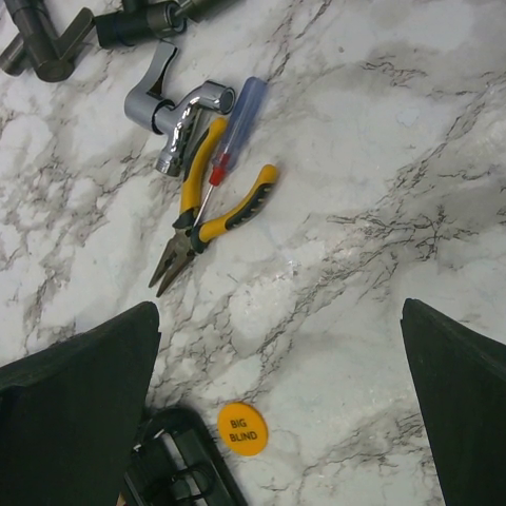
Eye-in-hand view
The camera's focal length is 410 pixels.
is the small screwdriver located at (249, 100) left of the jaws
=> yep
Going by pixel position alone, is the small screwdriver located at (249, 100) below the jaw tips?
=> Nope.
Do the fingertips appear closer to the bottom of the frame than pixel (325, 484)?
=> Nope.
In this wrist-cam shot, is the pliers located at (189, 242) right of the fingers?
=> nope
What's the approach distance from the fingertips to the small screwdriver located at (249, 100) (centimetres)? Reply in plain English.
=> 19.3 cm forward.
